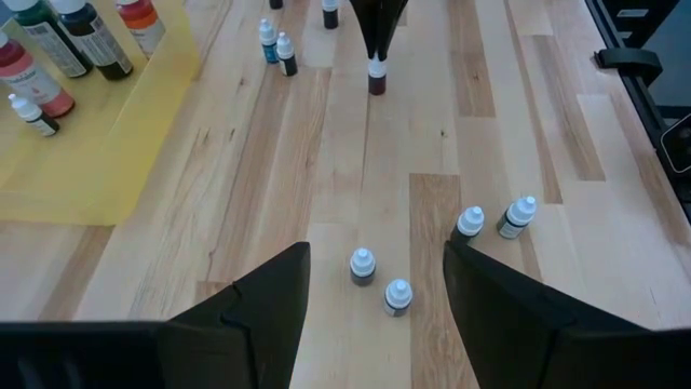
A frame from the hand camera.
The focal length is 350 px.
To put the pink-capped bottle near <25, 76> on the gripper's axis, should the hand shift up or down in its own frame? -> In the gripper's frame, pointing straight at the pink-capped bottle near <25, 76> requires the gripper to move up.
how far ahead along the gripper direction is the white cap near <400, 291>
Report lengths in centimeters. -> 9.9 centimeters.
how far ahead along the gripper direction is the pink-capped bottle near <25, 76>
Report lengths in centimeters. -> 26.2 centimeters.
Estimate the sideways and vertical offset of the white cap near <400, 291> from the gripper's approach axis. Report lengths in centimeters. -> The alignment correction needed for the white cap near <400, 291> in the end effector's frame is 2.4 centimeters right and 8.1 centimeters down.
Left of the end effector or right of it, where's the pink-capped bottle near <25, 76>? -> Left, I think.
